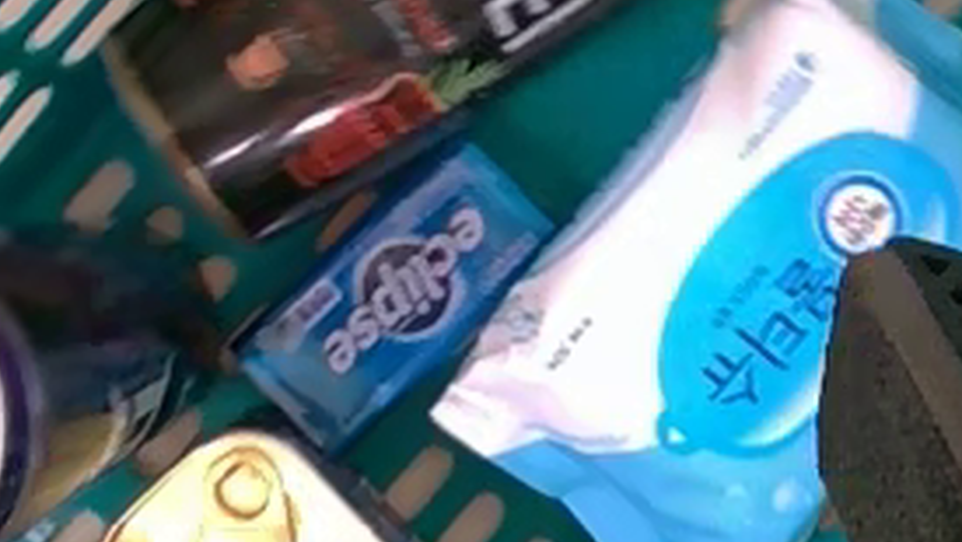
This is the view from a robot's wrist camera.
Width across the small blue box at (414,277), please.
approximately 3.8 centimeters
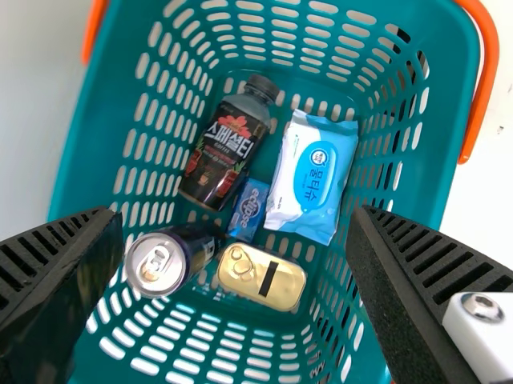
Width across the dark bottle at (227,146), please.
approximately 6.0 centimeters
